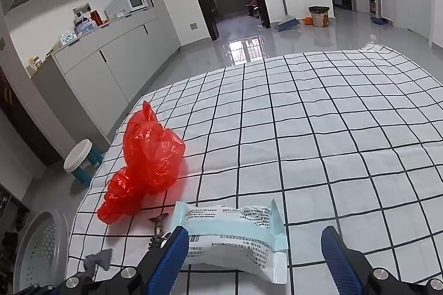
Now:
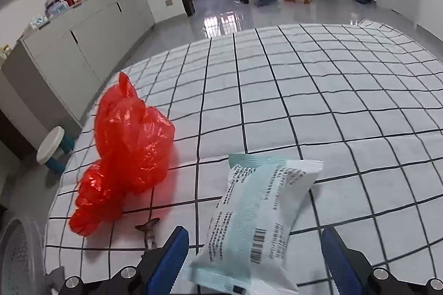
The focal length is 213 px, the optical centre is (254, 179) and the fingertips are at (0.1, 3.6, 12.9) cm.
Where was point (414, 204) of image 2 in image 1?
[379, 209]
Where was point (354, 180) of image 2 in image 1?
[324, 188]
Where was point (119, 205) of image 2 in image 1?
[139, 202]
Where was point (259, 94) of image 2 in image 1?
[257, 119]
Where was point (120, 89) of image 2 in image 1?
[143, 114]
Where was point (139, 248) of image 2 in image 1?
[150, 235]
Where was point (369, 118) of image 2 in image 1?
[348, 137]
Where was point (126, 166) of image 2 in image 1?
[145, 172]
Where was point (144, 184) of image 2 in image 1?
[158, 185]
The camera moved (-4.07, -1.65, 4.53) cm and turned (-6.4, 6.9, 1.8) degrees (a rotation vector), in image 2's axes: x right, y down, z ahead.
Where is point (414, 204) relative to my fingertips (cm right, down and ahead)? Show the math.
Match in image 1: (379, 209)
Lens distortion: too large to triangulate
Depth by eye ≈ 14.6 cm
Right of the camera ≈ 13.9 cm
Down from the camera ≈ 2.2 cm
Offset = (right, down, depth) − fingertips = (13.9, 2.2, 14.6) − (0.1, 3.6, 12.9) = (13.8, -1.4, 1.7) cm
If I closed now, would that point be between the fingertips? no
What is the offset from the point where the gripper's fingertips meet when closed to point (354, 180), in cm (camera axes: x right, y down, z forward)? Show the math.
Match in image 1: (324, 188)
Lens distortion: too large to triangulate
Depth by eye ≈ 16.5 cm
Right of the camera ≈ 8.4 cm
Down from the camera ≈ 0.1 cm
Offset = (right, down, depth) − fingertips = (8.4, 0.1, 16.5) − (0.1, 3.6, 12.9) = (8.3, -3.5, 3.6) cm
If I closed now, would that point be between the fingertips? no
